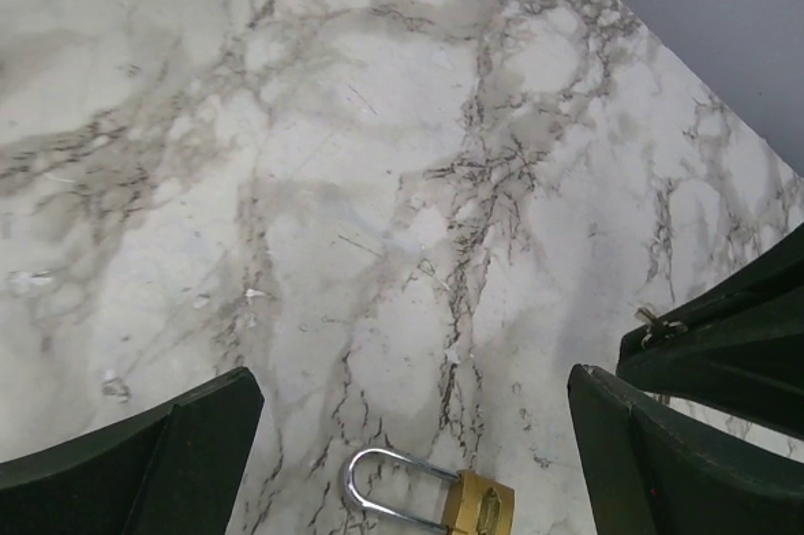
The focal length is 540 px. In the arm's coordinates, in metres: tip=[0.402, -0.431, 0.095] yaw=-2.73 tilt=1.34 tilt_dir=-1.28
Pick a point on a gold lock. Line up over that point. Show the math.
Gold lock: at (482, 513)
Spot straight below the gripper: (332, 429)
Offset right in the image ≈ 0.061 m
Offset up in the image ≈ -0.030 m
Image right, in the arm's axes = (cos(yaw), sin(yaw)) = (cos(-2.73), sin(-2.73)) = (-0.916, -0.400)
Image up, in the arm's axes = (-sin(yaw), cos(yaw)) = (0.400, -0.916)
Move = offset right × image right + offset up × image up = 0.061 × (-0.916, -0.400) + (-0.030) × (0.400, -0.916) = (-0.068, 0.003) m
Goal = tip + move = (0.402, -0.431) + (-0.068, 0.003) = (0.334, -0.428) m
Distance to move = √((-0.068)² + 0.003²) = 0.068 m
Lined up before the move (within 0.02 m)? 0.068 ≥ 0.02, so no
